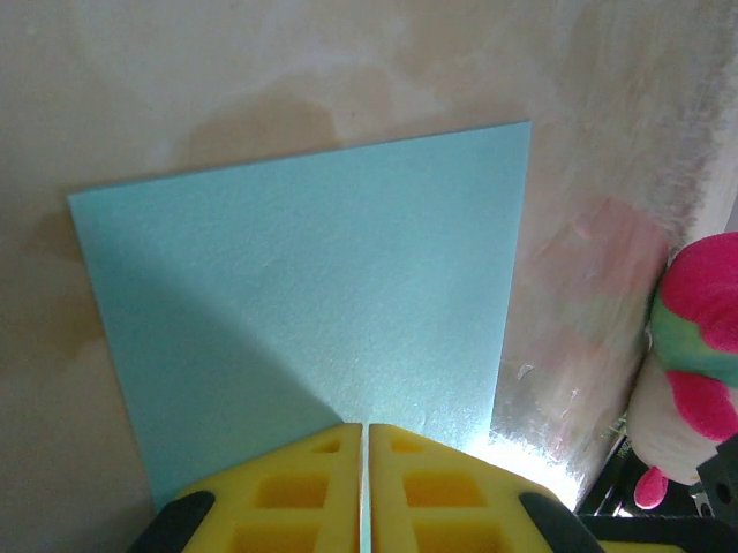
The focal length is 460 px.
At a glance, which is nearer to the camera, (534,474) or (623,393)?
(534,474)

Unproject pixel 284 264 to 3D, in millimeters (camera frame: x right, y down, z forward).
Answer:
(-12, -2, 68)

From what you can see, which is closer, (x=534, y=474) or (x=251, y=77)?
(x=251, y=77)

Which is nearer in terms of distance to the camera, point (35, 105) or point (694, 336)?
point (35, 105)

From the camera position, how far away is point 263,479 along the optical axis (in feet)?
0.229

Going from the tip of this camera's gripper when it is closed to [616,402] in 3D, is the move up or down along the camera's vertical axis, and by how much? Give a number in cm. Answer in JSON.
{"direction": "down", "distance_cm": 5.2}

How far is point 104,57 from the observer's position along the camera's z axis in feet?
0.144

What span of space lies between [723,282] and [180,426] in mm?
301

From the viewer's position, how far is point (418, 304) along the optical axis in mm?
97

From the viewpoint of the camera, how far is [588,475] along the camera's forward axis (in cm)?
32.5

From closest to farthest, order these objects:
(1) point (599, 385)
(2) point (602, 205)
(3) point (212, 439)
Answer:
(3) point (212, 439) → (2) point (602, 205) → (1) point (599, 385)

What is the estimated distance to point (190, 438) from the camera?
0.065 meters

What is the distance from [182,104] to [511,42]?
2.85 inches

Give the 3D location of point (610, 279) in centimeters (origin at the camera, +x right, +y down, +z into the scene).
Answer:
(11.4, 0.0, 20.5)

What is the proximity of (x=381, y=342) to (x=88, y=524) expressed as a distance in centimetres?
5.5

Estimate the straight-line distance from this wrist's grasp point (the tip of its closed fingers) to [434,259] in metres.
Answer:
0.041

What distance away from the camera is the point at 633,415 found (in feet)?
1.112

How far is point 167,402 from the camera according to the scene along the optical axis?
0.061m

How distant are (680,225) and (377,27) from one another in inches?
11.99

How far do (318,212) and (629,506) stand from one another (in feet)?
1.498

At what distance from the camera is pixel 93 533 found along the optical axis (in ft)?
0.191

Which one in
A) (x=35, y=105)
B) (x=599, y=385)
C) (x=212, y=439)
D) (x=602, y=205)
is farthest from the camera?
(x=599, y=385)

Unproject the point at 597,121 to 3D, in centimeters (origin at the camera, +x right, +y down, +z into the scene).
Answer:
(7.3, -4.9, 13.9)

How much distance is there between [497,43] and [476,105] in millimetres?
13

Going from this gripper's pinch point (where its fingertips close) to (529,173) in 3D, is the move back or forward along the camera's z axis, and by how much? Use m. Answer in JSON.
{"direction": "forward", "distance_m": 0.022}

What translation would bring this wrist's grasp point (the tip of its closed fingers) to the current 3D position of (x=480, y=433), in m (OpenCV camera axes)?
(0.038, 0.015, 0.052)

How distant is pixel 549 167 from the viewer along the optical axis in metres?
0.124
